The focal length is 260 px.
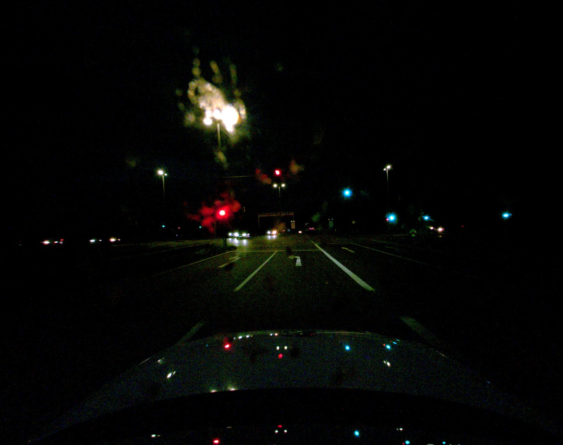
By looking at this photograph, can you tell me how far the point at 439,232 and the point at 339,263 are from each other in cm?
3746

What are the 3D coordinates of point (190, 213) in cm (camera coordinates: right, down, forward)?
(-2342, -240, 6744)

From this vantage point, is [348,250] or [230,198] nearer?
[348,250]

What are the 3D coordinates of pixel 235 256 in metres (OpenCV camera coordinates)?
(-2.82, 2.08, 15.91)

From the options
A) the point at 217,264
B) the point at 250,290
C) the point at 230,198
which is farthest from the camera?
the point at 230,198

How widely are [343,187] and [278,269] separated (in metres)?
21.4

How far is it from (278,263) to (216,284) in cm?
506

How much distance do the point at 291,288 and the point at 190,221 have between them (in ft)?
213

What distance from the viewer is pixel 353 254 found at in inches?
618

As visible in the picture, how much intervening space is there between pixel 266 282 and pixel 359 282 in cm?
275

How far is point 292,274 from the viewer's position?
8.91m

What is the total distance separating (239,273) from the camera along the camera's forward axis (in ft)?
31.1

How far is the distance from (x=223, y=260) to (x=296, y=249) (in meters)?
7.35

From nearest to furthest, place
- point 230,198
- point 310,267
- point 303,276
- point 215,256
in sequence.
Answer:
point 303,276
point 310,267
point 215,256
point 230,198

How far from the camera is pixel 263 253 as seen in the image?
17.9 m

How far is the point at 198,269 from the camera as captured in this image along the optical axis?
35.5ft

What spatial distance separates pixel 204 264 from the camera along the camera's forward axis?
41.0 feet

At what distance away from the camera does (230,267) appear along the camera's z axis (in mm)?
11276

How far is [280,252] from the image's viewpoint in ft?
58.4

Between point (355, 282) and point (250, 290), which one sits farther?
point (355, 282)

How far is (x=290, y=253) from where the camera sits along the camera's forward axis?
17.3 meters

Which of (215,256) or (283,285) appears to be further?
(215,256)

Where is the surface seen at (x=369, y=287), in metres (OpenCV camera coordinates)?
(2.30, 1.68, 6.61)
